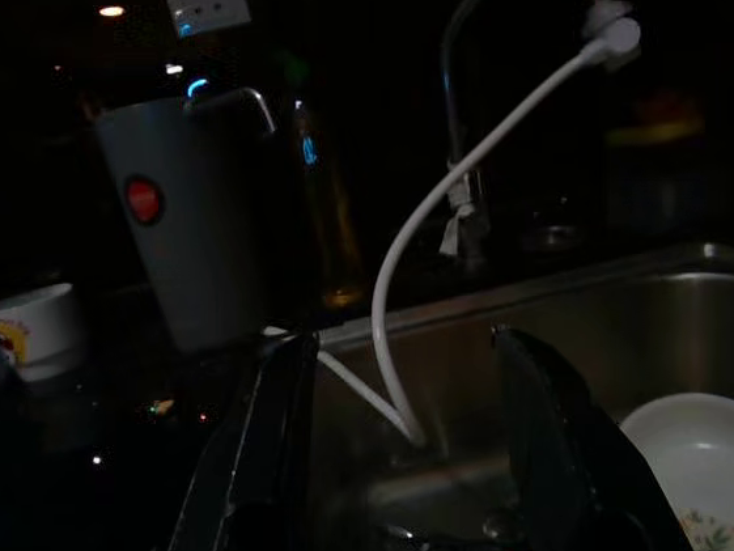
Work out how far pixel x=285, y=119 is from the camera's viewpoint. Use metres.
About 0.545 metres
Pixel x=342, y=368 and pixel x=722, y=443: distance? Use metres.
About 0.354 metres
Give me the depth of pixel x=367, y=457. Use metres.
About 0.561 metres
Checking: how far is pixel x=342, y=368 from my camera right now? Use metres.
About 0.534 metres
